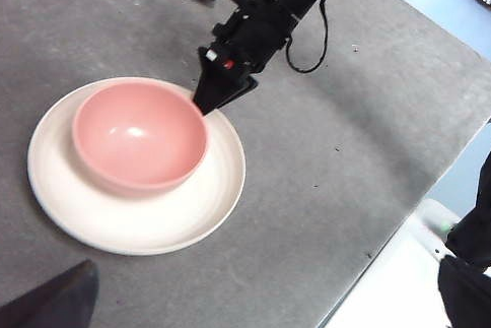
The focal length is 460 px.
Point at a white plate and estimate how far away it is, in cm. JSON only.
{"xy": [164, 222], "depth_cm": 47.4}
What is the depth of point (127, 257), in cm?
44.7
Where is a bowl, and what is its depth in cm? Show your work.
Location: (139, 133)
Endpoints: (73, 141), (207, 132)
Size in pixels = sqrt((207 - 73)**2 + (141 - 132)**2) = 134 px
Physical size ~ 13.7 cm
Distance from the camera = focal length * physical size / size in pixels = 460 * 13.7 / 134 = 47.0 cm
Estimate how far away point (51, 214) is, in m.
0.428
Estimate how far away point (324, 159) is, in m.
0.622
